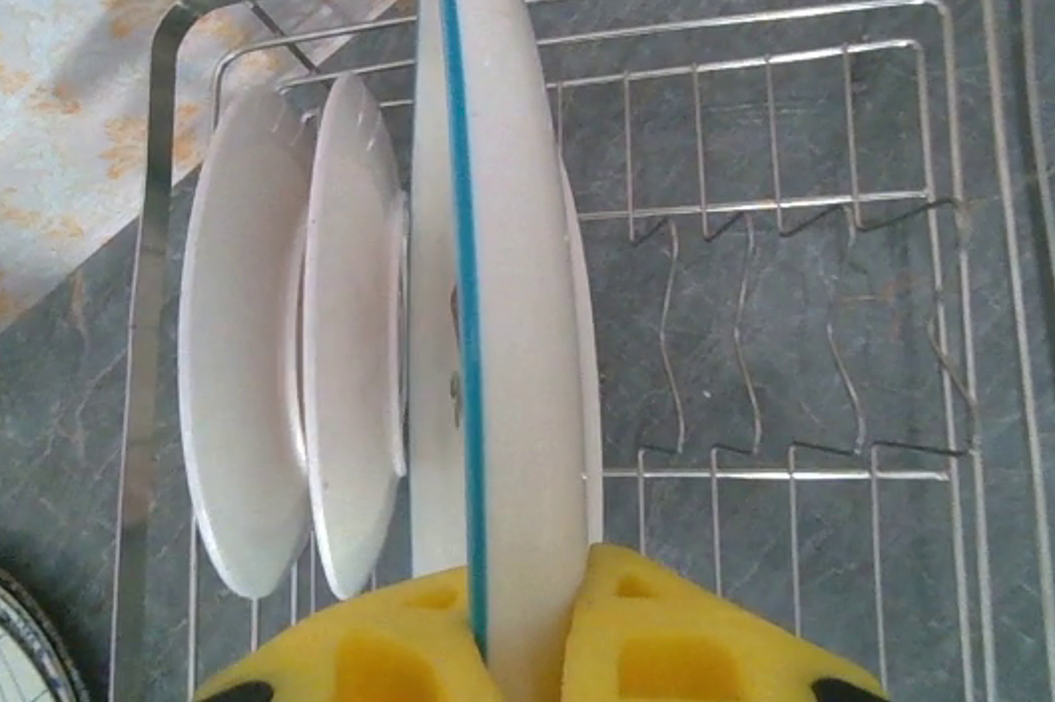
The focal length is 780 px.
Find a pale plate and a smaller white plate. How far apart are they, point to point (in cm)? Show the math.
Pale plate: pixel (238, 306), depth ≈ 21.8 cm
Smaller white plate: pixel (357, 202), depth ≈ 22.1 cm
Offset in the image plane ≈ 4.4 cm
Depth offset = 22.1 − 21.8 = 0.3 cm
Total distance = √(offset in the image plane² + depth offset²) = √(4.4² + 0.3²) = 4.4 cm
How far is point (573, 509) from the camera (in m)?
0.074
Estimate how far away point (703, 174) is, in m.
0.349
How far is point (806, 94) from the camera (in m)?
0.344
